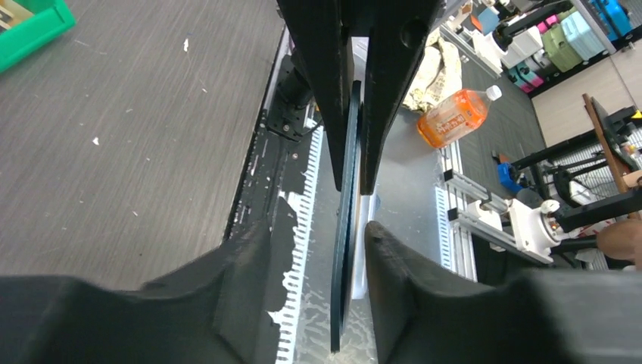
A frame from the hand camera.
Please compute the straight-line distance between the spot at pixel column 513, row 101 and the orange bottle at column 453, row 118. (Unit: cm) Approximately 424.8 cm.
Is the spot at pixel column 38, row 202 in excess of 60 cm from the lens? No.
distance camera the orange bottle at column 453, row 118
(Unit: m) Approximately 0.787 m.
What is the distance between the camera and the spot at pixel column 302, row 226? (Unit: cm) Approximately 54.1 cm.
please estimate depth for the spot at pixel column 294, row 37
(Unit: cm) Approximately 11.0 cm.
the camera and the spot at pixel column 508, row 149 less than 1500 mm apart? No.
